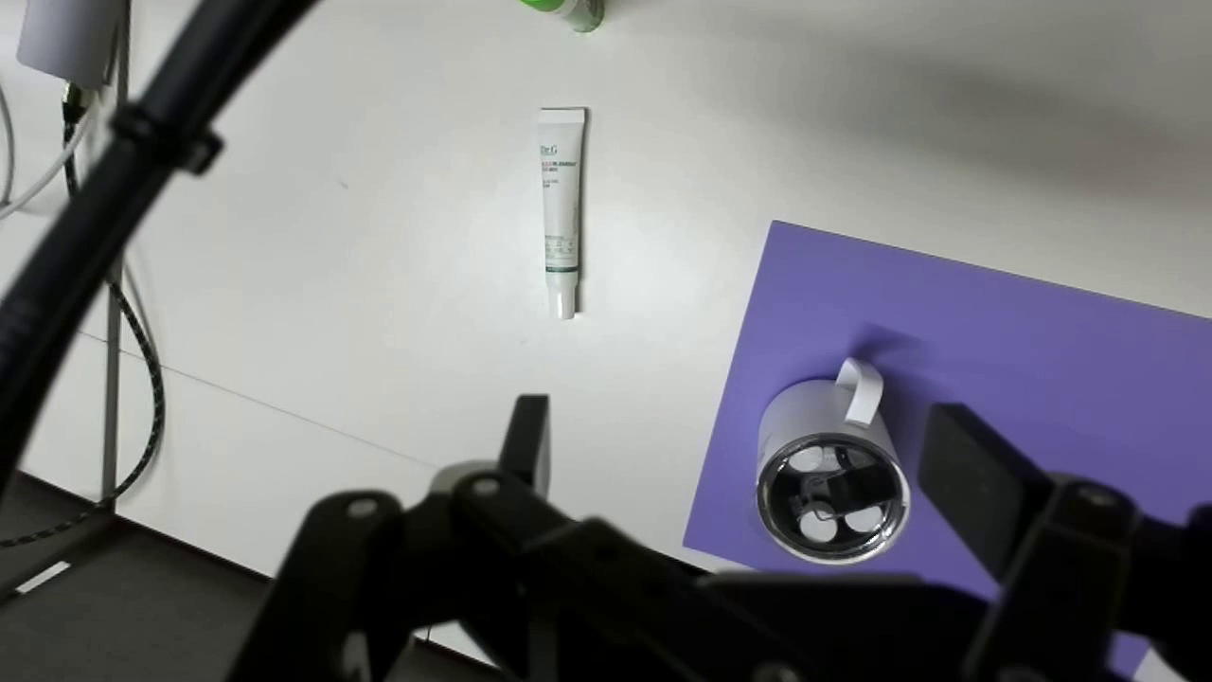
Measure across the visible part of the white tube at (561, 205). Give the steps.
Actual span ≈ 14.2 cm
Endpoints: (561, 109), (561, 318)
Span in the image = 318 − 109 = 209 px
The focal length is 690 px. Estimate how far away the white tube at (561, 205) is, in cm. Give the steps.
Depth = focal length × actual span ÷ span in the image = 690 × 14.2 ÷ 209 = 46.9 cm
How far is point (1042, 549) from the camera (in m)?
0.09
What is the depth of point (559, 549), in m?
0.09
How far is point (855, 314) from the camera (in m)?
0.46
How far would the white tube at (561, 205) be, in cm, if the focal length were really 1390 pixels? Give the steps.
Depth = focal length × actual span ÷ span in the image = 1390 × 14.2 ÷ 209 = 94.4 cm
